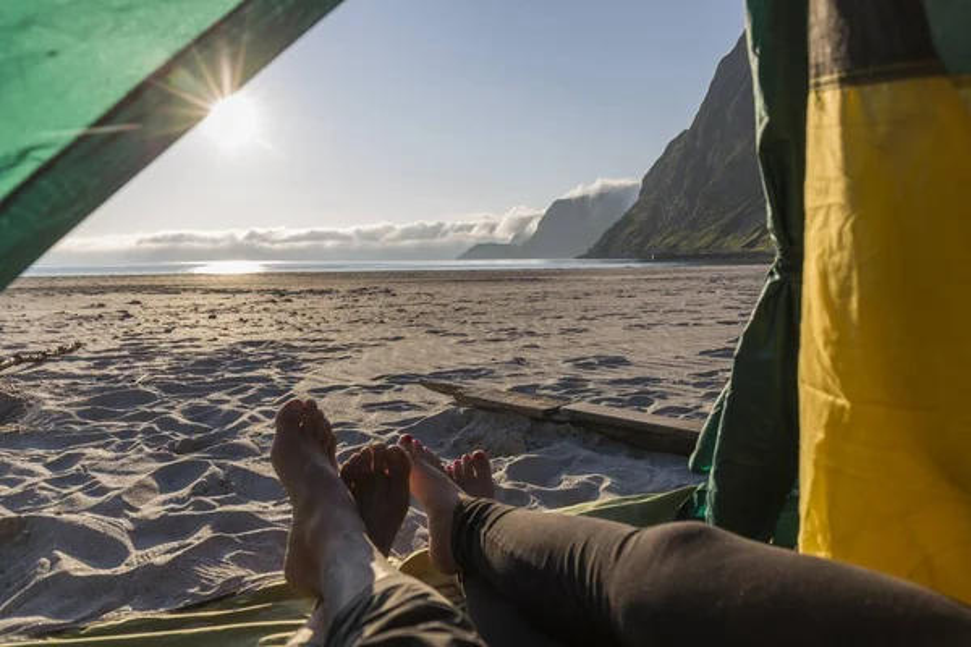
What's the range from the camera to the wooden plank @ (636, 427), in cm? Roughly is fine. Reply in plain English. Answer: Looking through the camera, the wooden plank @ (636, 427) is about 288 centimetres away.
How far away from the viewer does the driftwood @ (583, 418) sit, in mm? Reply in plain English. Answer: The estimated depth of the driftwood @ (583, 418) from the camera is 3012 millimetres.
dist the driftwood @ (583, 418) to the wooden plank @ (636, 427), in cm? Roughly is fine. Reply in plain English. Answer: The driftwood @ (583, 418) and the wooden plank @ (636, 427) sit about 21 centimetres from each other.
